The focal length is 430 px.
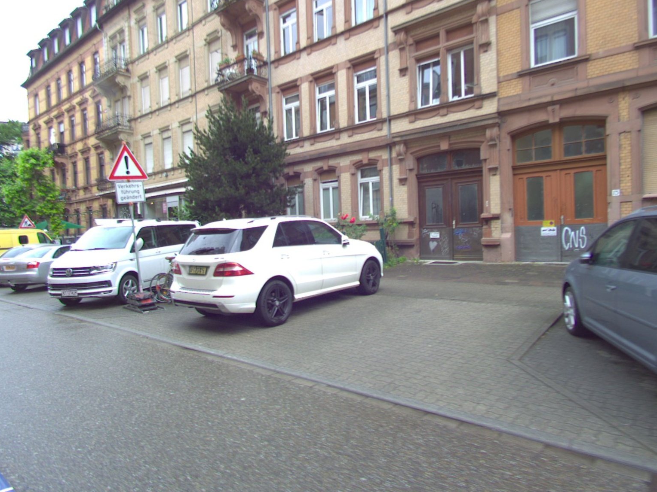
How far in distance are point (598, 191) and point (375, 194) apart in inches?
286

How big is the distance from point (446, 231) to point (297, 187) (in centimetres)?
625

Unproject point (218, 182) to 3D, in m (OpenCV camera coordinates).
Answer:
(-4.47, -2.49, 17.14)

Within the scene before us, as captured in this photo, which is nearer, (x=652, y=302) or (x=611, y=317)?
(x=652, y=302)

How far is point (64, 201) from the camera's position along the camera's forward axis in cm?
3387

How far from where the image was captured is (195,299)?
6.69 m

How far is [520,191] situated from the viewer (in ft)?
43.4

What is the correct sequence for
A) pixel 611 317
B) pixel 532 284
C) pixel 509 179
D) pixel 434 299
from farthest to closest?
pixel 509 179, pixel 532 284, pixel 434 299, pixel 611 317

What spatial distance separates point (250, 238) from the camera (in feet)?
22.0

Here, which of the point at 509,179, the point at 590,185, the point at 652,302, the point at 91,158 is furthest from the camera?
the point at 91,158

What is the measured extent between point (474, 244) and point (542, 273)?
10.5 ft

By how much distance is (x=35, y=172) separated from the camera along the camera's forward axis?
91.8 feet

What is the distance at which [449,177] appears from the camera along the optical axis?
14.4 meters

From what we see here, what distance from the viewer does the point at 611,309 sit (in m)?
4.73

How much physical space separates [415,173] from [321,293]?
333 inches

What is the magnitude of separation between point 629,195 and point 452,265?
478 cm

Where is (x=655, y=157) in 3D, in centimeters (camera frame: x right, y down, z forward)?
(818, -217, 1111)

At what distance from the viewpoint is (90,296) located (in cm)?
921

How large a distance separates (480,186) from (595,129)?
3.76 metres

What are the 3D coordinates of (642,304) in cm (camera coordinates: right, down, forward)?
(282, 51, 399)

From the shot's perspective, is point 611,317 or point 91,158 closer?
point 611,317

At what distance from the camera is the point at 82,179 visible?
3200 centimetres
